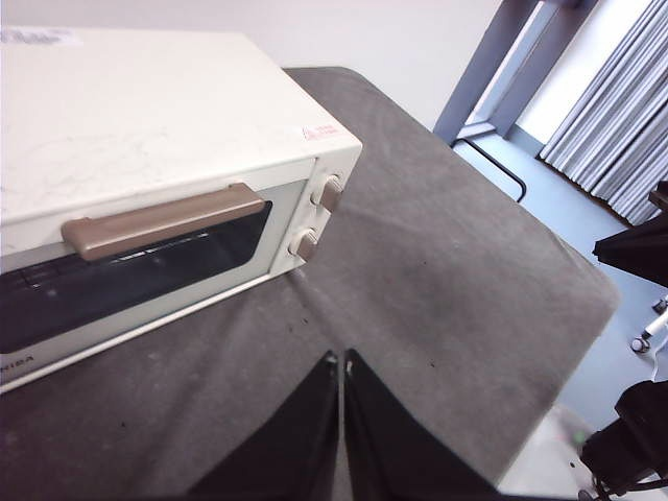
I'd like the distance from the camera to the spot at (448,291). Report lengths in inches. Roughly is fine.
27 inches.
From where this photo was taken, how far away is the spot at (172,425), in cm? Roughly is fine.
41 centimetres.
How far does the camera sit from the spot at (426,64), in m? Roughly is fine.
1.44 metres.
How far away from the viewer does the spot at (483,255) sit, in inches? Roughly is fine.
32 inches.
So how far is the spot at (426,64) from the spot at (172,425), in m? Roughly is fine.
1.31 metres.
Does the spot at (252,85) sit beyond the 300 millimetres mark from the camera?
Yes.
